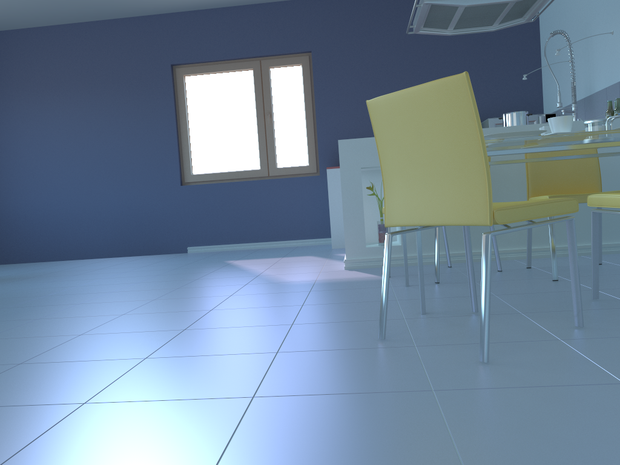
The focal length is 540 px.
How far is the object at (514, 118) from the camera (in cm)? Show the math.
Opposite edges: (502, 119), (528, 117)
Real span ≈ 16.3 cm
Apparent span = √((528 - 502)² + (119 - 117)²) = 26 px
Depth = focal length · real span / apparent span = 540 · 16.3 / 26 = 338.5 cm
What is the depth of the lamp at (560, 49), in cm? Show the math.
Opposite edges: (555, 52), (613, 30)
Real span ≈ 44.3 cm
Apparent span = √((613 - 555)² + (52 - 30)²) = 62 px
Depth = focal length · real span / apparent span = 540 · 44.3 / 62 = 385.8 cm
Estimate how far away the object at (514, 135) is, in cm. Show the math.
Opposite edges: (484, 137), (543, 132)
Real span ≈ 21.4 cm
Apparent span = √((543 - 484)² + (137 - 132)²) = 59 px
Depth = focal length · real span / apparent span = 540 · 21.4 / 59 = 195.9 cm
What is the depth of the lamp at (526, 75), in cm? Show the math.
Opposite edges: (522, 79), (567, 60)
Real span ≈ 42.0 cm
Apparent span = √((567 - 522)² + (79 - 60)²) = 49 px
Depth = focal length · real span / apparent span = 540 · 42.0 / 49 = 462.9 cm
